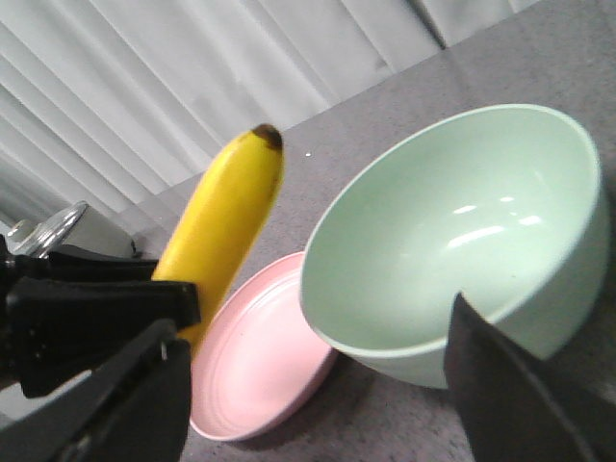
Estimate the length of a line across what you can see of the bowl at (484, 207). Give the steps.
Physical span ~ 18.5 cm
Edge pixels: (300, 296), (606, 205)
Span in the image = sqrt((606 - 300)**2 + (296 - 205)**2) = 319 px
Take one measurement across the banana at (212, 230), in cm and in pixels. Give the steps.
Physical span ~ 3.8 cm
Edge pixels: (183, 215), (248, 249)
Span in the image = sqrt((248 - 183)**2 + (249 - 215)**2) = 73 px
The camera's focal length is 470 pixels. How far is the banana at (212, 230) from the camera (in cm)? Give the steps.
Depth = focal length * physical span / span in the image = 470 * 3.8 / 73 = 24.5 cm
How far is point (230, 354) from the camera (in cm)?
49.1
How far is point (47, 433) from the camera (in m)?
0.069
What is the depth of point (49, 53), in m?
0.989
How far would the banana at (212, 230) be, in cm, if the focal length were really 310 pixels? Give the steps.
Depth = focal length * physical span / span in the image = 310 * 3.8 / 73 = 16.1 cm
